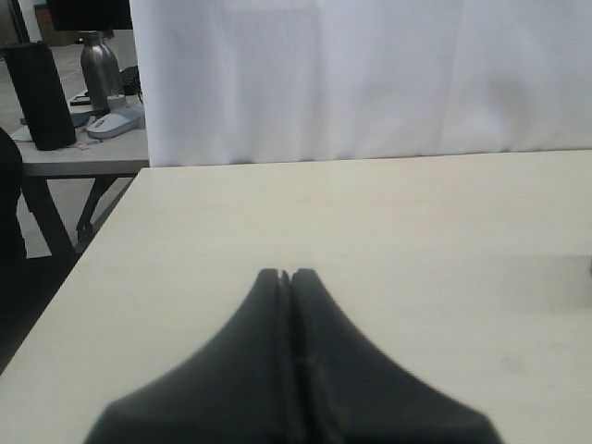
(1) How far into the scene is pixel (x=258, y=177), counting from the camera? In metres, please.
Solution: around 0.644 m
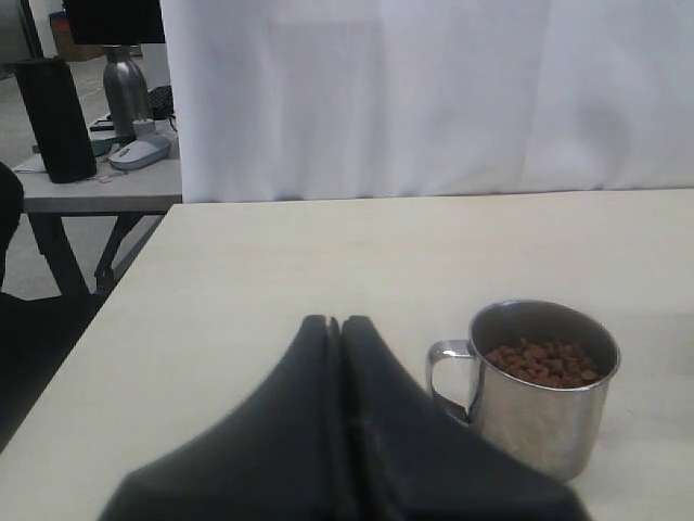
(2) How far into the scene is pixel (x=428, y=358), counting from the camera? In metres, please.
Solution: around 0.401 m
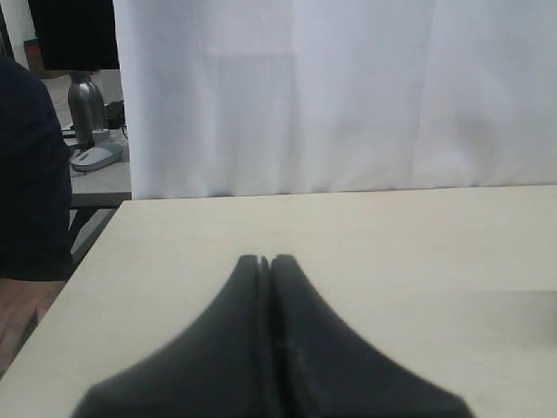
(3) How far into the scene is pixel (x=332, y=290), counting from the camera? In metres, please.
Solution: around 0.474 m
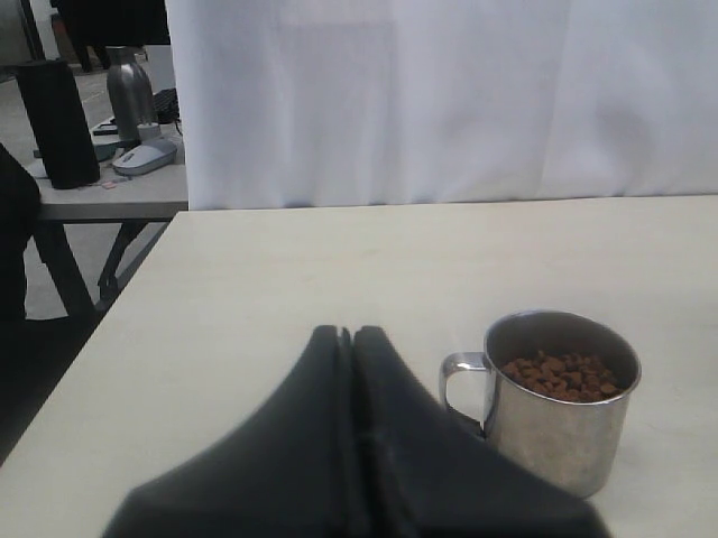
(4) How far into the scene is pixel (x=453, y=312), counting from the camera? In metres, please.
Solution: around 0.480 m
